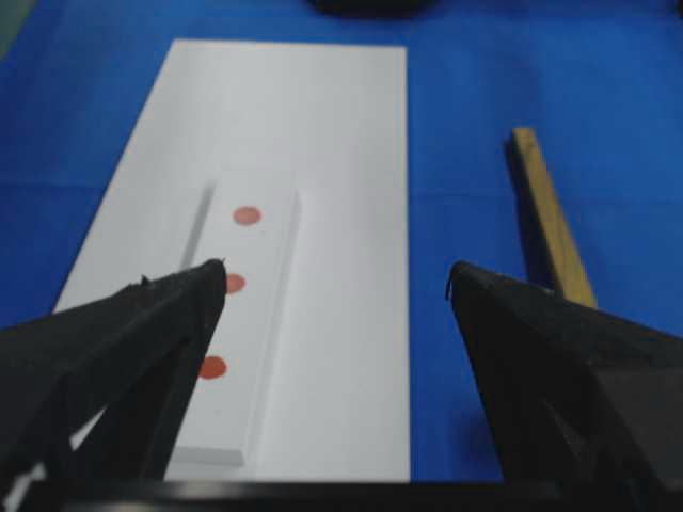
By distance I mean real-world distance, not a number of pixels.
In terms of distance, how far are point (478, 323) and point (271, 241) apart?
30.8 centimetres

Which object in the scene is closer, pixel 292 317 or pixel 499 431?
pixel 499 431

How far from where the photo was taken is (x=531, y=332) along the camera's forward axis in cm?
11.1

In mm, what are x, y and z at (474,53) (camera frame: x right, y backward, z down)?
(136, -636, -187)

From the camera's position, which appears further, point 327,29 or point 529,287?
point 327,29

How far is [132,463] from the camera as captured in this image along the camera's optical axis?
124mm

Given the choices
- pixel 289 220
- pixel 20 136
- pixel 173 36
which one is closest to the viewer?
pixel 289 220

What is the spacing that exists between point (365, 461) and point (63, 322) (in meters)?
0.27

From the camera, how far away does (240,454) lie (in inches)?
13.55

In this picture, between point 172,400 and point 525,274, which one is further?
point 525,274

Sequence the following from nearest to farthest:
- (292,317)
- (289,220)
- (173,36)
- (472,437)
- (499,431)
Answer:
(499,431) < (472,437) < (292,317) < (289,220) < (173,36)

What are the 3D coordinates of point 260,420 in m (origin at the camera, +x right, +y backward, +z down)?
(-0.037, -0.371, 0.092)

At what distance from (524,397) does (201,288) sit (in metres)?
0.07

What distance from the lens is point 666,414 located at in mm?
88

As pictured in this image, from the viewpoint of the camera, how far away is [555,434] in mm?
127

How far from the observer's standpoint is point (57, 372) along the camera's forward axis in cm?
9.3

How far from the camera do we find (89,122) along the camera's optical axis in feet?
1.85

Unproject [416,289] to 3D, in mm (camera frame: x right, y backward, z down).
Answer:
(57, -442, 24)

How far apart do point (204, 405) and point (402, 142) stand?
27.6 centimetres

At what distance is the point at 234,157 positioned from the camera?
0.53m

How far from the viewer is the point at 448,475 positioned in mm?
355

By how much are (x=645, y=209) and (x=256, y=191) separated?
0.28 meters

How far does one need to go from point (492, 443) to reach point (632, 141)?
12.14 inches
